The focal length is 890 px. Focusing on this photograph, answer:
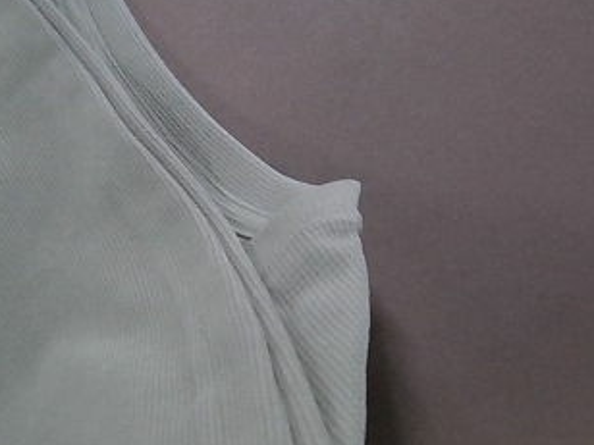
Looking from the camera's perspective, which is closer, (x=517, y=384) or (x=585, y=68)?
(x=517, y=384)

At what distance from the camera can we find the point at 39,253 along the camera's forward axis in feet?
1.077

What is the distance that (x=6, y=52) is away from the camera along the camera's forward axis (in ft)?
1.148

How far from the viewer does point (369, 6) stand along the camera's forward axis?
337mm

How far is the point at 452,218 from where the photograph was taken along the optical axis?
0.313 m

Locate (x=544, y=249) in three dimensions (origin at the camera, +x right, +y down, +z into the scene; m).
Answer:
(0.084, 0.009, 0.306)

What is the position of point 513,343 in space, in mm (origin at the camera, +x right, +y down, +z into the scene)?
(72, 41, 297)

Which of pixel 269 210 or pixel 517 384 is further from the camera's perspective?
pixel 269 210

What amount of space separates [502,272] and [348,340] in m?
0.058

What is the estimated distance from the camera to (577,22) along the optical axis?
324mm

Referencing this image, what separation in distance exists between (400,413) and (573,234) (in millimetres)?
84

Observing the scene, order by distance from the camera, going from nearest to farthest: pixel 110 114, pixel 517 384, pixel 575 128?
pixel 517 384 < pixel 575 128 < pixel 110 114

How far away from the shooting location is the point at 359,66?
13.07 inches

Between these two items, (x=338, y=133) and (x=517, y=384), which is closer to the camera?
(x=517, y=384)

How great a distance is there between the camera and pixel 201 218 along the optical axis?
12.57 inches

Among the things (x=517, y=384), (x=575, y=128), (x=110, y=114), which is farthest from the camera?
(x=110, y=114)

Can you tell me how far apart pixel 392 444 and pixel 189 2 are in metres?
0.182

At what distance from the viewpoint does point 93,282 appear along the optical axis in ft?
1.056

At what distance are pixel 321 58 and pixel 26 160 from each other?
118 mm

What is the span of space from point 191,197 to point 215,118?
31 millimetres

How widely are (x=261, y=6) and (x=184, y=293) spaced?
0.114 meters

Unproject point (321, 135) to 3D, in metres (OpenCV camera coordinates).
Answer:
(0.009, -0.031, 0.327)

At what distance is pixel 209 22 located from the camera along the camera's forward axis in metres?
0.345
